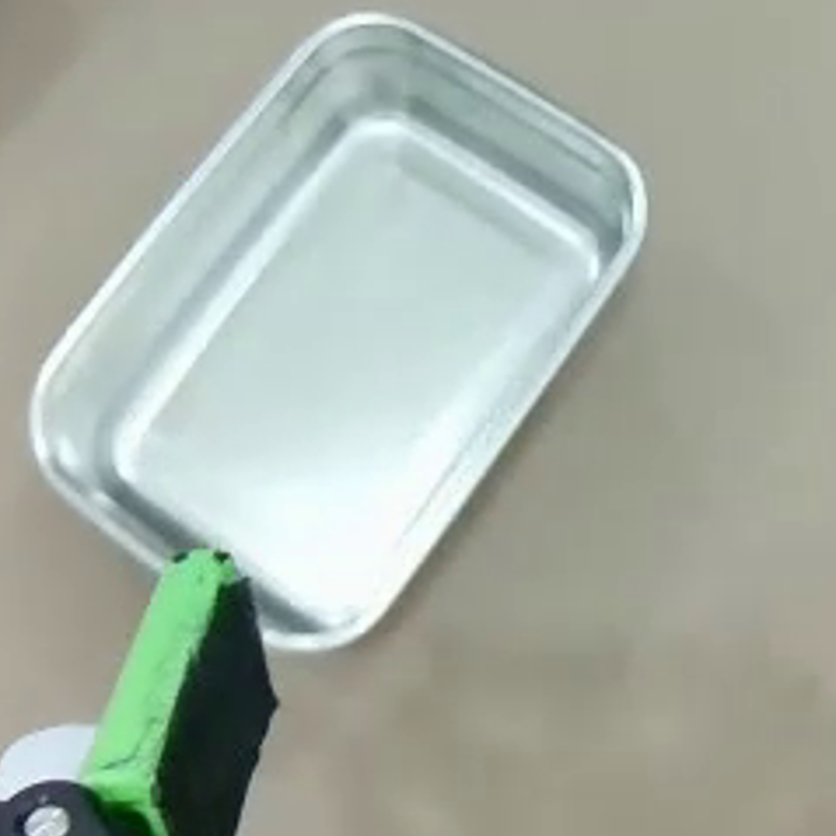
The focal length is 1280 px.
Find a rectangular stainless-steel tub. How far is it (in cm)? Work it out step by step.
Pixel: (323, 344)
Edges: (167, 558), (504, 77)
Apparent size = sqrt((504 - 167)^2 + (558 - 77)^2) = 587 px
Actual size ≈ 19.2 cm
Distance = focal length * actual size / apparent size = 1280 * 19.2 / 587 = 41.9 cm
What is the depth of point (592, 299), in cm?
39.0
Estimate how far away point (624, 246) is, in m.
0.39
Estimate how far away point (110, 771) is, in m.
0.10
